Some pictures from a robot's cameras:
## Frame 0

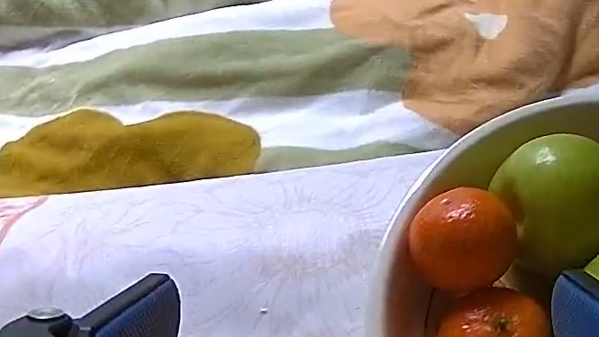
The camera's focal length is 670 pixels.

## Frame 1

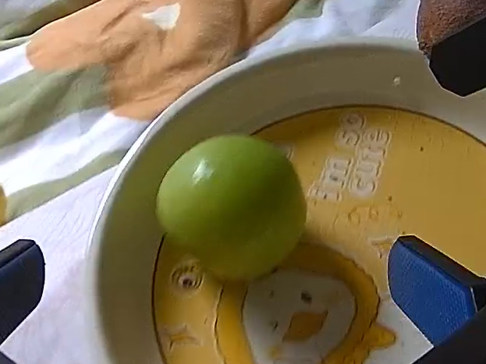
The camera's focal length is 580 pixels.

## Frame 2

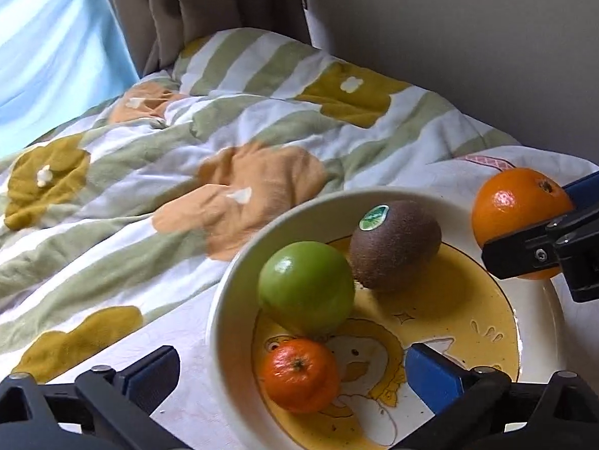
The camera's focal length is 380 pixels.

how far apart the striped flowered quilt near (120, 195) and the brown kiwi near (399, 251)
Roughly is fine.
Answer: ~571 millimetres.
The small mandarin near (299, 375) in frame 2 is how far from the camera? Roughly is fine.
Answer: ~178 millimetres.
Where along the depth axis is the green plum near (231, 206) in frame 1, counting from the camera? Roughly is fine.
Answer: ~197 millimetres.
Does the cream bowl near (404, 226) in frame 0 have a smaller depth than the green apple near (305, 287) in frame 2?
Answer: No.
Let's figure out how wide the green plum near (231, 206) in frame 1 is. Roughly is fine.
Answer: ~53 millimetres.
